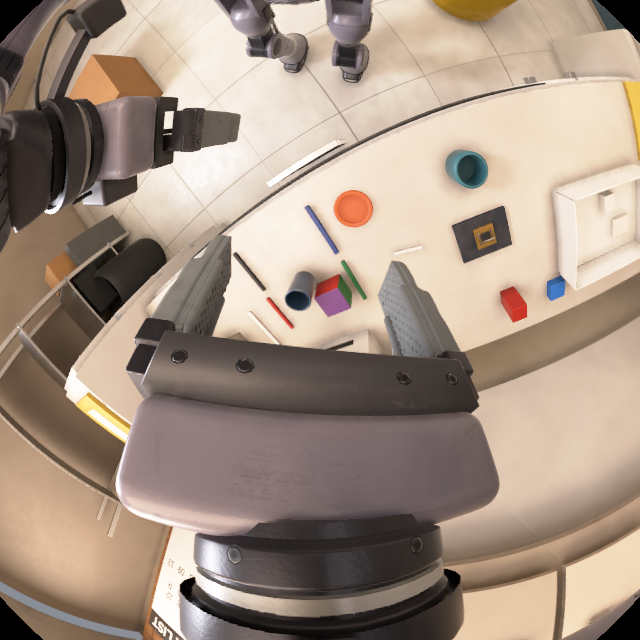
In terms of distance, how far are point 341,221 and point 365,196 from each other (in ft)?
0.270

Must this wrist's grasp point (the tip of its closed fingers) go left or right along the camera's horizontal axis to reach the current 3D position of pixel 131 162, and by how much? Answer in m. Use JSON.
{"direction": "left", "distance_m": 0.098}

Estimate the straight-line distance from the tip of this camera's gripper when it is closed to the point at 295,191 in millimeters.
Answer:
463

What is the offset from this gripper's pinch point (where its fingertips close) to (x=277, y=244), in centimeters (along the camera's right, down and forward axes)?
(-10.2, -16.0, 47.4)

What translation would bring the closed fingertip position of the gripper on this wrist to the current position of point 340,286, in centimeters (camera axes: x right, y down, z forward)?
(5.6, -5.0, 47.3)

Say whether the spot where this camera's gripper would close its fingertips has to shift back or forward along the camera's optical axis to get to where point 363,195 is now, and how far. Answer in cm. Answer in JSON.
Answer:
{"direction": "forward", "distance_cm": 36.0}

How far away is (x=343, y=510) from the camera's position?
0.039 meters

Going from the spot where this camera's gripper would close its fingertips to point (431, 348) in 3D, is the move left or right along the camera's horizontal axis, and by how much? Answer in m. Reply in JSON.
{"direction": "right", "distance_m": 0.051}

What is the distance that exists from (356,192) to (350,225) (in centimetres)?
8.1

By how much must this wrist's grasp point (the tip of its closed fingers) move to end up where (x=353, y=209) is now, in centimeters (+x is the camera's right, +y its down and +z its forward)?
(8.2, -22.0, 39.1)

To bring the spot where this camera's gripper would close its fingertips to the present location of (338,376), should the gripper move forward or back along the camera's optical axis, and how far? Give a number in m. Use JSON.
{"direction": "back", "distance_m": 0.086}

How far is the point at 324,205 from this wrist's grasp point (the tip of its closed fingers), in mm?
456

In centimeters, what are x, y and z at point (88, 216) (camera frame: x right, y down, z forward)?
(-206.5, -92.3, 147.0)

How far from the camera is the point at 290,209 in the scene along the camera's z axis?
22.02 inches

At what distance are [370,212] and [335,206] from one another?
8.0cm

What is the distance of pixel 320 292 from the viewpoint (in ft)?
2.086

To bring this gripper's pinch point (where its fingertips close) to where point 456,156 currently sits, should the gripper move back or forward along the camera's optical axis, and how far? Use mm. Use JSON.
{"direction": "forward", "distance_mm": 228}

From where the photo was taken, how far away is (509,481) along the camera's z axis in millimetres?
604

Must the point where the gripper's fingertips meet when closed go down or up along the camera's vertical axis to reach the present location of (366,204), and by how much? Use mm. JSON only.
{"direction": "up", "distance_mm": 228}

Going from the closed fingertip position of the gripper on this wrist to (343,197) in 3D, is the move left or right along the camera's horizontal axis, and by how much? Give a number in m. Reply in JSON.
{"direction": "right", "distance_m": 0.058}
